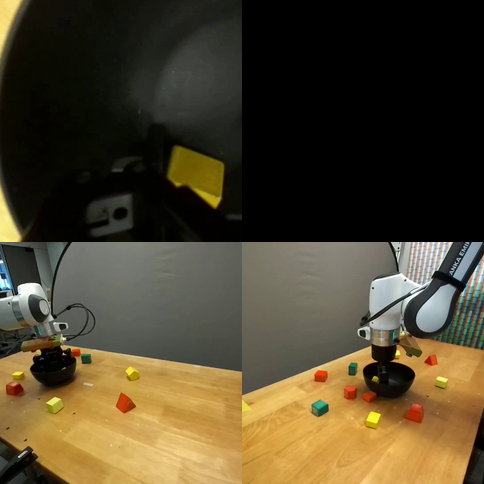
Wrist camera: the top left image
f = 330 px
The depth of the spot at pixel (x=166, y=162) is 0.160 m.
The spot at pixel (x=238, y=152) has a depth from the camera of 0.157 m.
Relative to the camera, the small yellow block near (x=197, y=170) sits at a depth of 0.148 m.
From the viewpoint of this photo, the spot at pixel (x=196, y=74) is 0.147 m away.
The direct distance between the spot at pixel (x=38, y=5) and the small yellow block near (x=197, y=170) works out to 0.095 m.
In camera coordinates, the spot at pixel (x=222, y=19) has a depth of 0.136 m.
